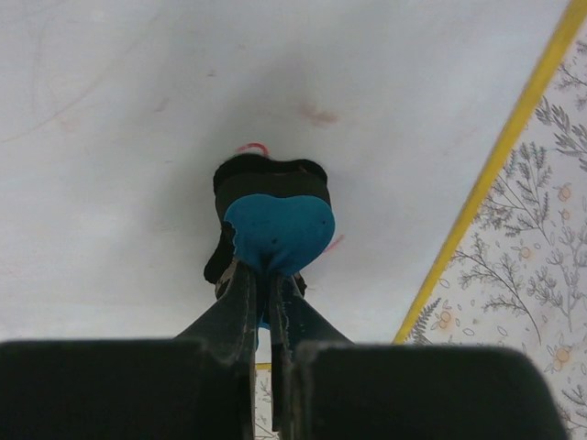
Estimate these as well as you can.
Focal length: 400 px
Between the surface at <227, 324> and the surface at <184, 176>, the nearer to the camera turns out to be the surface at <227, 324>.
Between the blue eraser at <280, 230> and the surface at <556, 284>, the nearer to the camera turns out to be the blue eraser at <280, 230>.
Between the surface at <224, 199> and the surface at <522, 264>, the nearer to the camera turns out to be the surface at <224, 199>.
